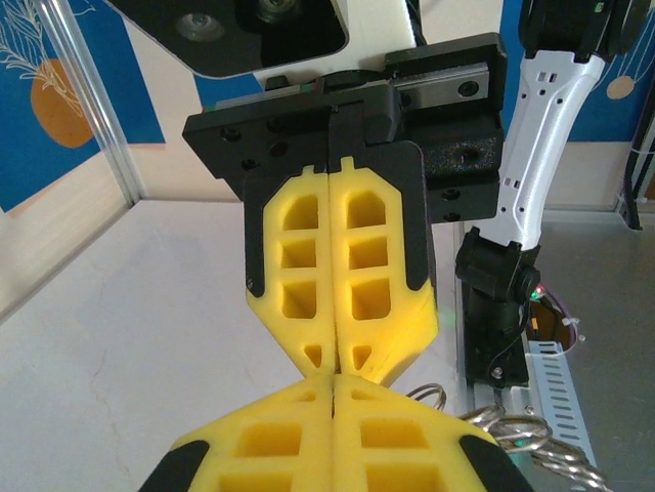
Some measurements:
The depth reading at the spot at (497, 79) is 4.6 inches.
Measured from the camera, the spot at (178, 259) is 29.0 inches away.
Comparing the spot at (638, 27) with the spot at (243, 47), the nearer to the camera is the spot at (243, 47).
